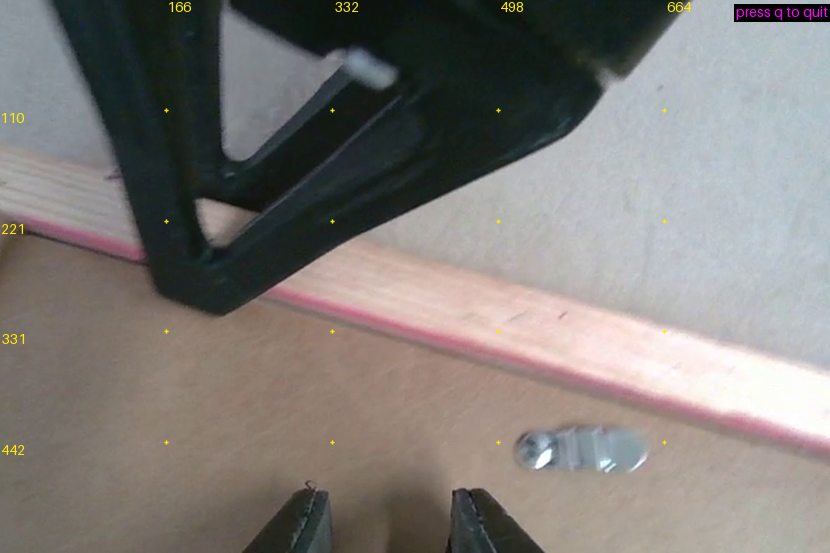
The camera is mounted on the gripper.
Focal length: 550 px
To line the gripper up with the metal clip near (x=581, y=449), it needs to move 40 millimetres right.
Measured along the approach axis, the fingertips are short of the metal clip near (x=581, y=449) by 20 millimetres.
